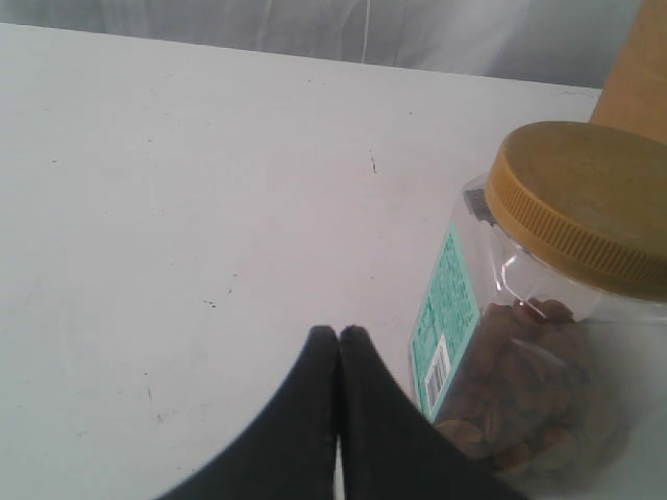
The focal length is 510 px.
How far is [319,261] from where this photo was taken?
0.369m

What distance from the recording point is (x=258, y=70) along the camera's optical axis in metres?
0.629

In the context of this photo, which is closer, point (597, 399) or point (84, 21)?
point (597, 399)

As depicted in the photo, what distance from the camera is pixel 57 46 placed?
0.605 m

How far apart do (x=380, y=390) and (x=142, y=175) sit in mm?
382

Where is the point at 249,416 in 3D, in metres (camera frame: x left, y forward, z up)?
(0.043, 0.268, -0.098)

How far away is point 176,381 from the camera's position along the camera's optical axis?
10.97 inches

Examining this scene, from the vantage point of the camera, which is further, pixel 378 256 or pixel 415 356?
pixel 378 256

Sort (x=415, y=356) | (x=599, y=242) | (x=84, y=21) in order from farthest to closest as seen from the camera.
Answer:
(x=84, y=21) → (x=415, y=356) → (x=599, y=242)

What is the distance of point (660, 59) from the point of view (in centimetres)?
35.8

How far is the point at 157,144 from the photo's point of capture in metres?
0.466

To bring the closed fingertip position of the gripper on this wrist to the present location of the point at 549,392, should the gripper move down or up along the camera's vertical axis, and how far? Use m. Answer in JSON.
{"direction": "down", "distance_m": 0.032}

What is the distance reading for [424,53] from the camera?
0.755 metres

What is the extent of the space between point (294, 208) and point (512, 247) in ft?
0.811

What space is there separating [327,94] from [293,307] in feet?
1.117

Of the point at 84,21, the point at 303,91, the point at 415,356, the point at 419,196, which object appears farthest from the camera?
the point at 84,21

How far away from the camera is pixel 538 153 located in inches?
7.90

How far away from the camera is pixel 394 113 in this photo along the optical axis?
0.585 meters

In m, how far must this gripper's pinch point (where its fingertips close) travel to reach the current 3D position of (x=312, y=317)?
0.209

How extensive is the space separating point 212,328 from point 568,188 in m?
0.215

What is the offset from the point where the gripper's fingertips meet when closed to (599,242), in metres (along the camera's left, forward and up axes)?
(-0.083, 0.044, 0.027)

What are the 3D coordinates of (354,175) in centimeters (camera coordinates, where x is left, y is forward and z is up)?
(-2.1, 46.8, 4.7)

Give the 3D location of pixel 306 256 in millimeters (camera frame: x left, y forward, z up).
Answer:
(19, 371, -22)

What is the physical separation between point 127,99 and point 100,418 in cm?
36.1

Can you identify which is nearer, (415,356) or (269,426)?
(269,426)

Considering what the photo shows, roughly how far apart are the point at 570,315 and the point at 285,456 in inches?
5.57

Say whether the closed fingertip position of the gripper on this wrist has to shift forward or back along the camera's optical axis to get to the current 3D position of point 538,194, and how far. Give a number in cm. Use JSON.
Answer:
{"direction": "forward", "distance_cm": 5.8}
